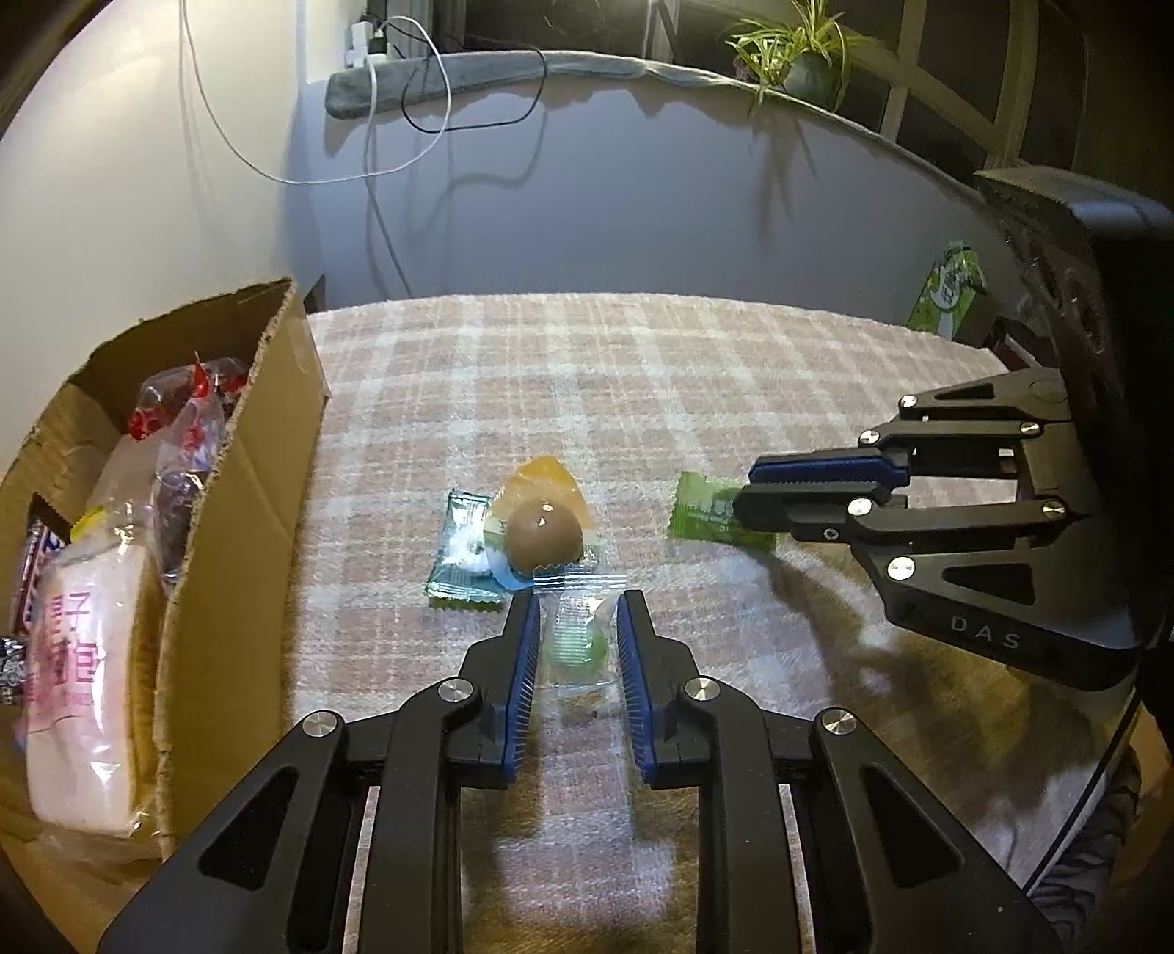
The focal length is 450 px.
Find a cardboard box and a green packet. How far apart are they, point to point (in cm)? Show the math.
Cardboard box: pixel (218, 687), depth ≈ 7.0 cm
Green packet: pixel (703, 505), depth ≈ 15.9 cm
Gap in the image plane ≈ 13.3 cm
Depth gap = 15.9 − 7.0 = 8.9 cm
Distance = √(gap in the image plane² + depth gap²) = √(13.3² + 8.9²) = 16.0 cm
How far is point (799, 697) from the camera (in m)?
0.123
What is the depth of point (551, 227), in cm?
58.7
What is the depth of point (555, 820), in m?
0.096
